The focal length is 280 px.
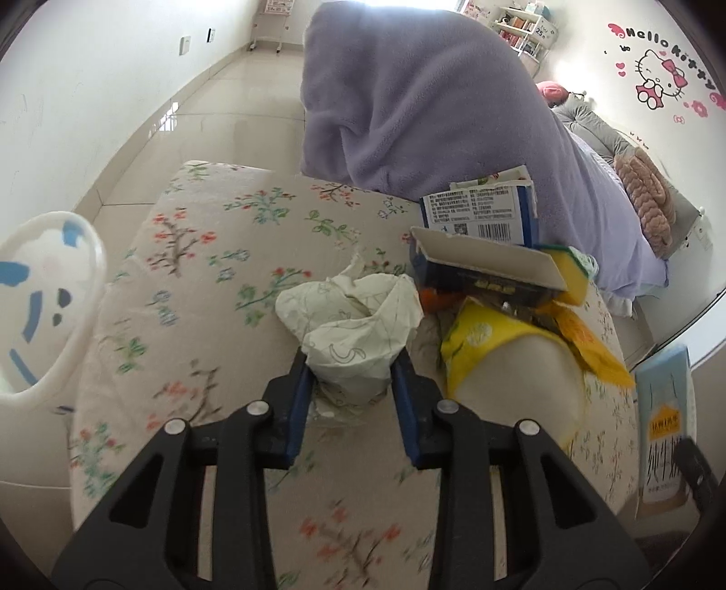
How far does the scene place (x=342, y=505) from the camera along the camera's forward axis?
0.114m

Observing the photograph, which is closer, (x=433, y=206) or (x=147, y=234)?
(x=147, y=234)

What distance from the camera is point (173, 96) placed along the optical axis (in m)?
0.774

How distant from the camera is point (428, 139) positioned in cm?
24.4

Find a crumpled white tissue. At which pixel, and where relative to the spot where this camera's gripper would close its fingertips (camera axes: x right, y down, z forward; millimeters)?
(352,325), offset (0, -19, -18)

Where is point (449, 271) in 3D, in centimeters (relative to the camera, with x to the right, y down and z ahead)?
(5.7, -0.9, 15.6)

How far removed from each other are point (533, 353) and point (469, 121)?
224mm

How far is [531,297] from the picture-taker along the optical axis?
147mm

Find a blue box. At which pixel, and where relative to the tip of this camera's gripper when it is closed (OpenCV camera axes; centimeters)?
(481, 218), offset (9.4, -8.4, 5.2)

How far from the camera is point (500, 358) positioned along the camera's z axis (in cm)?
14.3

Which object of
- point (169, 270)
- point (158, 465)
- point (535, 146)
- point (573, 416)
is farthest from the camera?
point (535, 146)

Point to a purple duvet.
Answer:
[431,114]

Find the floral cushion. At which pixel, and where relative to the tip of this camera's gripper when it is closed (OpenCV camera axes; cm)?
(204,254), offset (-9.9, -5.6, 3.9)

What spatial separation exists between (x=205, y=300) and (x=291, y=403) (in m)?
0.105

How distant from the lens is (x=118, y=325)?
123 millimetres

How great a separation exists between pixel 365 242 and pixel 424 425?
0.169 metres

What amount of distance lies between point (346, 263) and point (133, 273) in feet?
0.506

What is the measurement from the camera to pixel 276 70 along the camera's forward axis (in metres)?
1.454

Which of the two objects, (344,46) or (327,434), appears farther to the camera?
(344,46)

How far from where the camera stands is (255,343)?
0.151 m

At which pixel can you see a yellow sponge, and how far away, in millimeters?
(574, 272), 161 millimeters

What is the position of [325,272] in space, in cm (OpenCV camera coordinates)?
(-1.9, -1.0, 19.5)

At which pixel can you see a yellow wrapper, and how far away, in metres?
(490, 345), 0.140 metres
